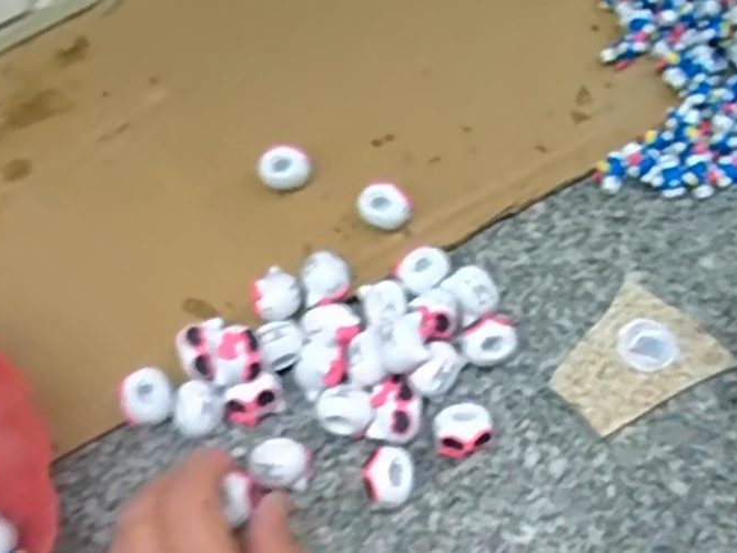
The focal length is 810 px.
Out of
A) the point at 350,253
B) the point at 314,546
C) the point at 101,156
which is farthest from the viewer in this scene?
the point at 101,156

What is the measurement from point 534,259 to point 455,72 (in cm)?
12.3

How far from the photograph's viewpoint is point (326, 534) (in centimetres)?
35.2

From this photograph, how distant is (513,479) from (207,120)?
0.253m

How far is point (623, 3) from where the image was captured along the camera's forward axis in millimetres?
462

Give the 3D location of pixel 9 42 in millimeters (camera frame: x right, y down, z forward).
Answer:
(-211, -138, 482)

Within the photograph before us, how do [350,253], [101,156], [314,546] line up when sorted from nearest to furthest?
[314,546] < [350,253] < [101,156]

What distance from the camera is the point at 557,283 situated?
1.313 ft

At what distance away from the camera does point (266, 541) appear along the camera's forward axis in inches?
12.71

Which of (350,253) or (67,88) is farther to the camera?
(67,88)

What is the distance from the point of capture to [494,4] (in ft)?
1.598

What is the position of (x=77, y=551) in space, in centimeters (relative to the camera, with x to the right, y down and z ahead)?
(-12.7, 12.0, 35.5)

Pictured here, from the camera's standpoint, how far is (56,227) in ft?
1.413

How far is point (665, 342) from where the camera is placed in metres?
0.373

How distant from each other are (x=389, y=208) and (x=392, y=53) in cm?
11.7

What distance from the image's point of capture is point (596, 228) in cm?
41.3

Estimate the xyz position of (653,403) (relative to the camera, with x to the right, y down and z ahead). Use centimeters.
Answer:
(12.9, 5.8, 36.3)

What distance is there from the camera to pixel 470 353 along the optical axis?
37.1 cm

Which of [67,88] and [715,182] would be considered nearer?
[715,182]

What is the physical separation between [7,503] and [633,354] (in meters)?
0.286

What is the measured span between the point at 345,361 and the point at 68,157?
0.666ft

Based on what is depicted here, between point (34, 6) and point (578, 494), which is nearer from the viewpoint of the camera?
point (578, 494)

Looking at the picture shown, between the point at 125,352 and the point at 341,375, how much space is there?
11.2 cm
